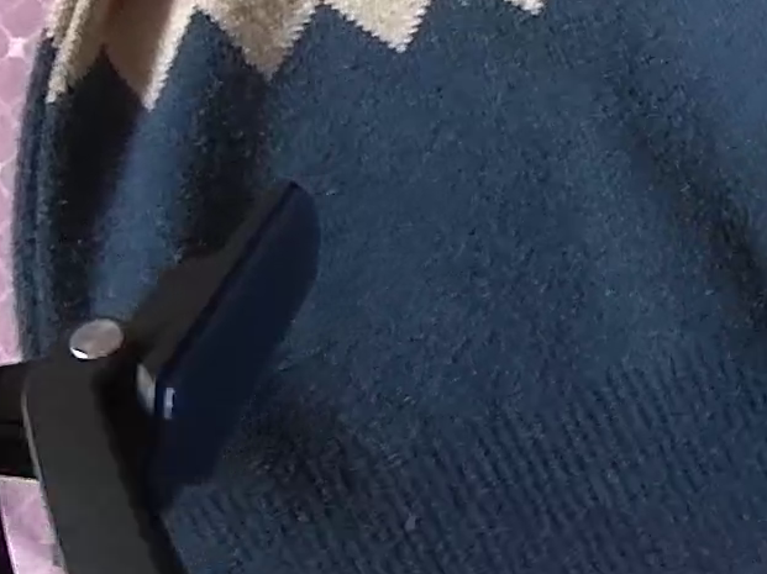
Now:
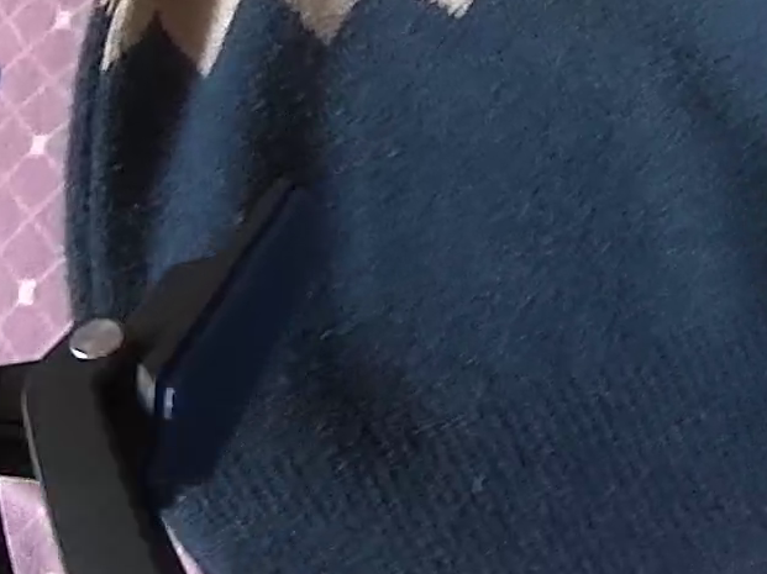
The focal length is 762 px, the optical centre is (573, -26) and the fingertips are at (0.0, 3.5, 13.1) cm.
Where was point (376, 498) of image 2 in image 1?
[311, 534]
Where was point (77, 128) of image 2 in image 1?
[24, 162]
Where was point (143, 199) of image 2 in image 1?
[87, 234]
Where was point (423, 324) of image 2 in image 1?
[358, 364]
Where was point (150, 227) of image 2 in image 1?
[92, 262]
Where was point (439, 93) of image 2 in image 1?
[378, 130]
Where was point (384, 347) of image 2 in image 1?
[319, 387]
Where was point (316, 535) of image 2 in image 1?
[254, 568]
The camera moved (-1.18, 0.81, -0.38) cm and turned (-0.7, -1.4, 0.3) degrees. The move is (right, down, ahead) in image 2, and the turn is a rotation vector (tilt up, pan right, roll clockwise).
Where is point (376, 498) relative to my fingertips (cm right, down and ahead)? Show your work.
Match in image 1: (311, 534)
Lens distortion: too large to triangulate
Depth by eye ≈ 14.3 cm
Right of the camera ≈ -4.6 cm
Down from the camera ≈ 12.3 cm
Offset = (right, down, depth) - fingertips = (-4.6, 12.3, 14.3) - (0.0, 3.5, 13.1) = (-4.6, 8.8, 1.2) cm
Between the fingers? no
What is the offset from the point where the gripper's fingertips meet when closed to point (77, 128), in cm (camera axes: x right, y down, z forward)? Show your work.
Match in image 1: (24, 162)
Lens distortion: too large to triangulate
Depth by eye ≈ 17.6 cm
Right of the camera ≈ -13.8 cm
Down from the camera ≈ 4.3 cm
Offset = (right, down, depth) - fingertips = (-13.8, 4.3, 17.6) - (0.0, 3.5, 13.1) = (-13.8, 0.8, 4.5) cm
Between the fingers? no
